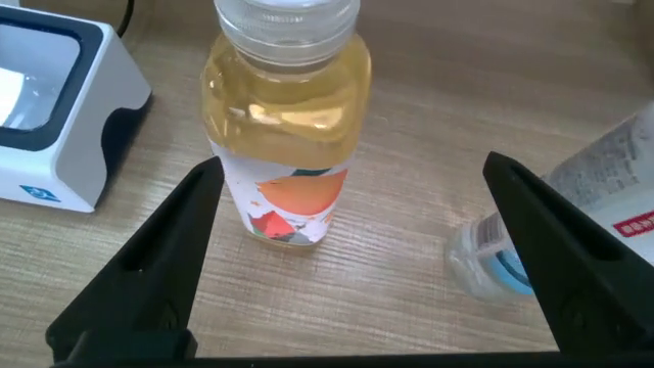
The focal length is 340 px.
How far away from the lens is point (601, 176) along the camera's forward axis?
0.122 m

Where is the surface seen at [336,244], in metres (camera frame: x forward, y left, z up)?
(0.239, -0.008, -0.046)

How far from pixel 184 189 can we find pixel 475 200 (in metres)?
0.234

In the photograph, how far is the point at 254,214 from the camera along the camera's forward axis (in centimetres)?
18.1

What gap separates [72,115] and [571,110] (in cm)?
40.4

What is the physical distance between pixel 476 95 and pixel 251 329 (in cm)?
26.9

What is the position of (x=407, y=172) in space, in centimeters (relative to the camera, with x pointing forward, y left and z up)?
(26.6, -6.6, 0.7)

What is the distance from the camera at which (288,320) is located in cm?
21.7

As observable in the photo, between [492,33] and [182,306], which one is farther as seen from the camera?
[492,33]

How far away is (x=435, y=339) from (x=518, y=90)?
0.237m

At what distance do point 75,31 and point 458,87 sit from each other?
0.302m

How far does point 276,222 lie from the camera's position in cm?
18.4

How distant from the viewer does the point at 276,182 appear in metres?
0.139

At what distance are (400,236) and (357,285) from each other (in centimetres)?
4.9

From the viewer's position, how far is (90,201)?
0.221m

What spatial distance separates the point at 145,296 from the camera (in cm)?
6.9

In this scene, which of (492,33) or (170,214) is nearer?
(170,214)

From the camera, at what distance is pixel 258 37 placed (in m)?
0.101

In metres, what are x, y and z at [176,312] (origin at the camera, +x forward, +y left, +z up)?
(0.080, 0.036, -0.032)

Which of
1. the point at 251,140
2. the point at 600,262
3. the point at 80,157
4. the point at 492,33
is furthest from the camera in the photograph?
the point at 492,33

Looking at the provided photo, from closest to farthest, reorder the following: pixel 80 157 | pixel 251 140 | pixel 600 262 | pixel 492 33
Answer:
pixel 600 262, pixel 251 140, pixel 80 157, pixel 492 33

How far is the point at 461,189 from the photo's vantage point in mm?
267
